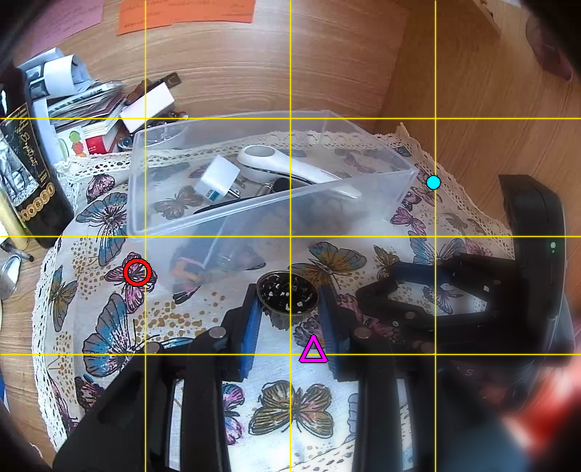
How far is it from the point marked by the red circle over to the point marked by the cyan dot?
Approximately 18.0 inches.

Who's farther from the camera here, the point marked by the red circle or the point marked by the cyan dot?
The point marked by the cyan dot.

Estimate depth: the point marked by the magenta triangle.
Approximately 5.5 inches.

